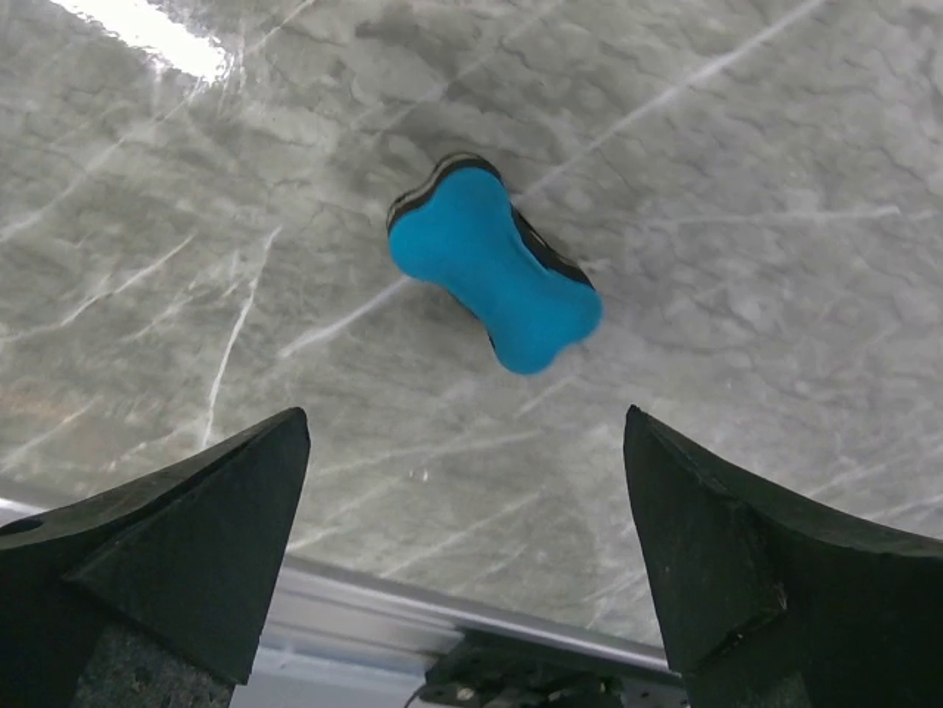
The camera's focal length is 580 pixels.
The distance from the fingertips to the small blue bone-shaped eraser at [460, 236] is 5.4 centimetres.
